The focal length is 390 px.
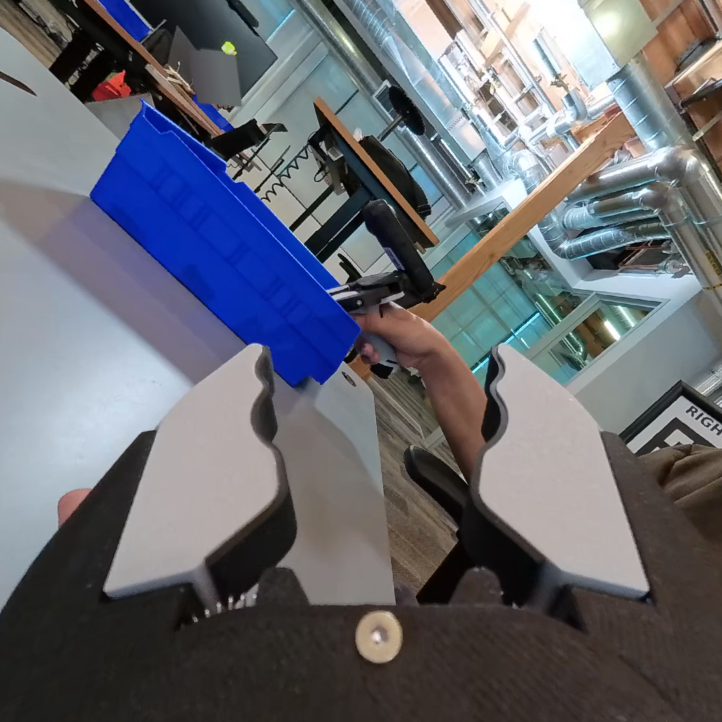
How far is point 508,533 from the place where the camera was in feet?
0.212

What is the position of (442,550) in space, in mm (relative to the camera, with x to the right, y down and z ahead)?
(529, 1211, 2420)

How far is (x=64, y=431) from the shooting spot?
0.181 metres

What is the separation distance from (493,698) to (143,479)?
69 millimetres

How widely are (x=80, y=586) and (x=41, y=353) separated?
0.618 ft

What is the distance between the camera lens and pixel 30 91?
48.4cm

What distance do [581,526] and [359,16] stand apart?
6.093m

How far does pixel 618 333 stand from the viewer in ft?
13.012

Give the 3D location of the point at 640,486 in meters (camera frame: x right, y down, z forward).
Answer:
(0.054, 0.024, 0.071)

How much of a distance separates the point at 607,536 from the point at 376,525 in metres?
0.303

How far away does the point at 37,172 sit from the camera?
0.351m

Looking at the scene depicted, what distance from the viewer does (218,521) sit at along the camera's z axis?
0.069 m

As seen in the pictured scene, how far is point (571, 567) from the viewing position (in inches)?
2.32

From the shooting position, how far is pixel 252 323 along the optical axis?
41.2 centimetres

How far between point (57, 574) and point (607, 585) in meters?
0.085

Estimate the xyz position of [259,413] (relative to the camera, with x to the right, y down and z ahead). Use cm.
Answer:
(-2.4, 1.3, 9.7)

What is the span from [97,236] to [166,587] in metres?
0.370

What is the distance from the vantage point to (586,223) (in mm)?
3444
